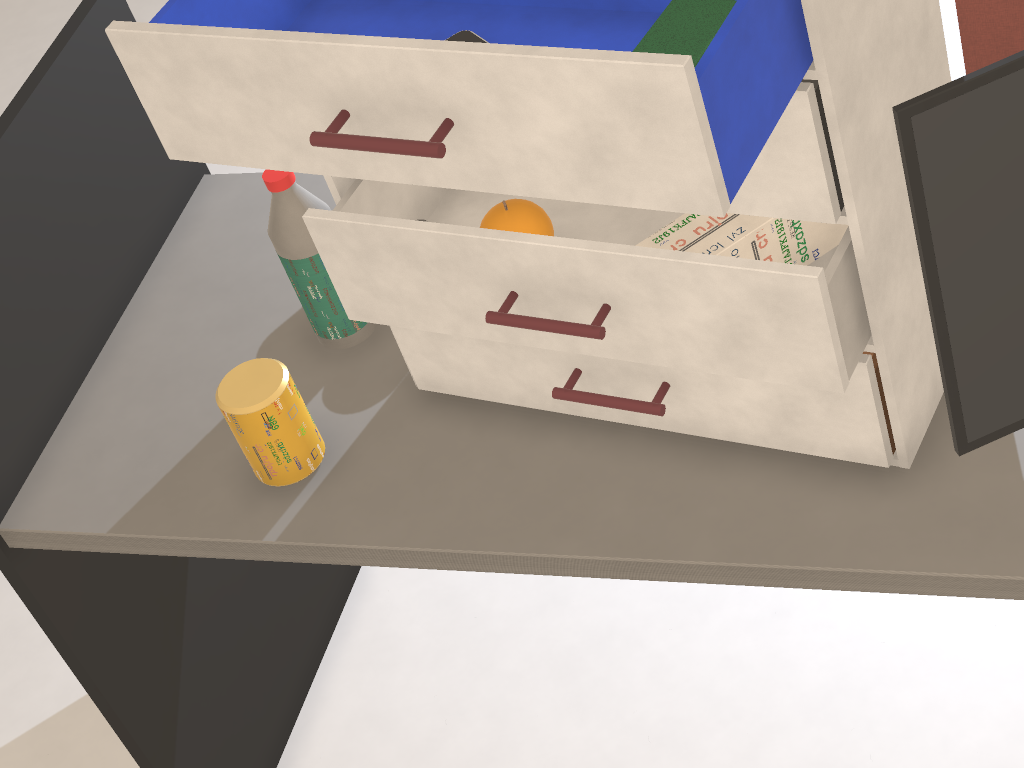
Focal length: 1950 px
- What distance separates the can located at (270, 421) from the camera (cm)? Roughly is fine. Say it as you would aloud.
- One hundred eighty-three centimetres.
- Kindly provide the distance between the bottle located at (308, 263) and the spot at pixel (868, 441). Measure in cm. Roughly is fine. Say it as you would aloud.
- Sixty centimetres.
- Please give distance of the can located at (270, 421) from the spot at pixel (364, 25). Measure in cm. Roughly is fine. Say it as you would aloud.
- Forty-one centimetres.
